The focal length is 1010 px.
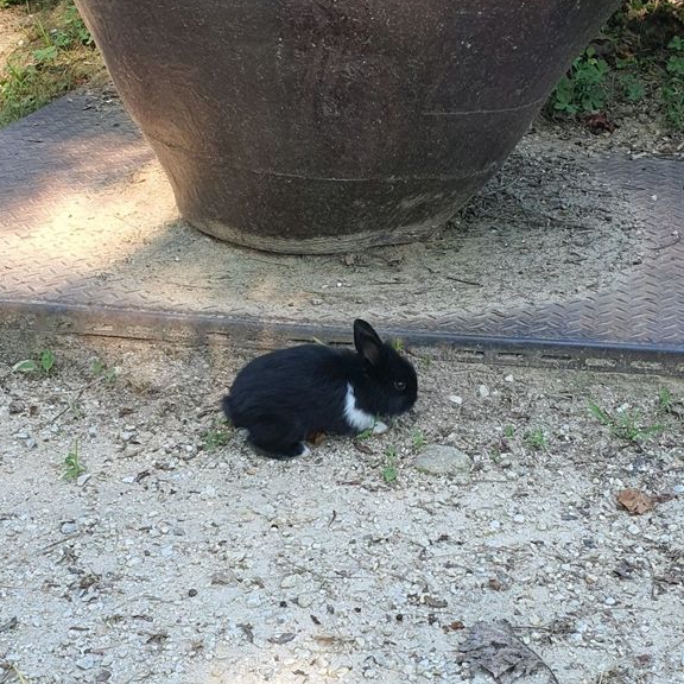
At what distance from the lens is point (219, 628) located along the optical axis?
2461 mm

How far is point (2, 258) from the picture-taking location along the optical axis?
13.1 ft

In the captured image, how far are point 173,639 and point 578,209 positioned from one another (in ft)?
9.44

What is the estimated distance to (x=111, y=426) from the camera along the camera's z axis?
328cm

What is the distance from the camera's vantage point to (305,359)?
10.3ft

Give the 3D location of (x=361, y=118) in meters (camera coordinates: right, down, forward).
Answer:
(0.07, -0.75, 3.39)

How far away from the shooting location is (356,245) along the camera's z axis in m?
3.94

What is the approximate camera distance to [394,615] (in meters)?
2.51

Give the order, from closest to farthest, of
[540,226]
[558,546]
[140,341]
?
[558,546] < [140,341] < [540,226]

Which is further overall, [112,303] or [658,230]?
[658,230]

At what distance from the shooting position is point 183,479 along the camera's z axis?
3029mm

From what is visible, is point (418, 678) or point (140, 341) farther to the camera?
point (140, 341)

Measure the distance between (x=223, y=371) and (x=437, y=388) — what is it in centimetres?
74

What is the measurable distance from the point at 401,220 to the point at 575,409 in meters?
1.03

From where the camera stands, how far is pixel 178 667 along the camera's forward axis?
2.34 meters

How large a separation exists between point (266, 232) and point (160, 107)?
615 mm

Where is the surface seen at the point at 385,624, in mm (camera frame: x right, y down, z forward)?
(107, 693, 2488)

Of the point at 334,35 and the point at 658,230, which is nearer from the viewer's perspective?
the point at 334,35

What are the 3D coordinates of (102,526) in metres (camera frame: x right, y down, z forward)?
(-0.67, 0.52, 2.83)

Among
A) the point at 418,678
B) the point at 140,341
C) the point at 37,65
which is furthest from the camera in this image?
the point at 37,65

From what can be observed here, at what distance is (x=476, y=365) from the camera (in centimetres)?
353

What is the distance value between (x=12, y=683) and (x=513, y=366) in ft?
6.37

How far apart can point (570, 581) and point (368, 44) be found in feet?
5.69
